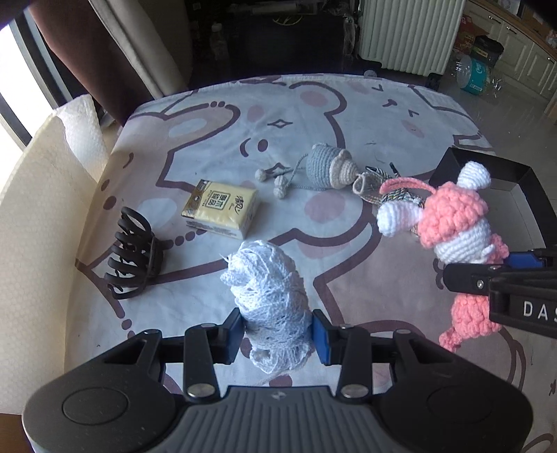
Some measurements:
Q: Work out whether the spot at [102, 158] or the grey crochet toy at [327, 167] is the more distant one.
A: The spot at [102, 158]
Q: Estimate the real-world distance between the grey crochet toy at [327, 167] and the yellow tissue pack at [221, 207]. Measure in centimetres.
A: 12.1 cm
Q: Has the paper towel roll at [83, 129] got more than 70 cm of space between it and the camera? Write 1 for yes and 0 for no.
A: 0
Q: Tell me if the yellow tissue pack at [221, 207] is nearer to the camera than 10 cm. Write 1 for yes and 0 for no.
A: 0
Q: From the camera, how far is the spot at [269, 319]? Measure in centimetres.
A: 13.0 cm
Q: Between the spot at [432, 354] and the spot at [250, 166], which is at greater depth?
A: The spot at [250, 166]
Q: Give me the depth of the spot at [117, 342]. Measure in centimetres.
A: 24.0 cm
